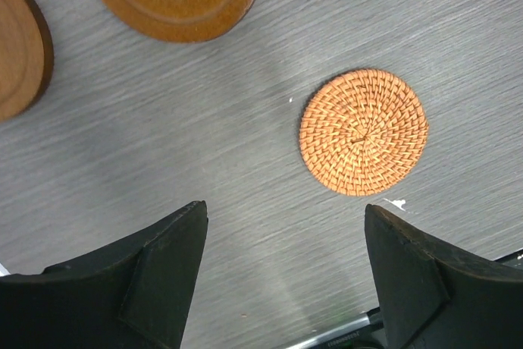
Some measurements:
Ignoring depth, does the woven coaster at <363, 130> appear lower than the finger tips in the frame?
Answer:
no
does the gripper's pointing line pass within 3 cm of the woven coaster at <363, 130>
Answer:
no
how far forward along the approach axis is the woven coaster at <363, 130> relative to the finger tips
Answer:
0.100 m
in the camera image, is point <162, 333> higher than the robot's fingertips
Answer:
no
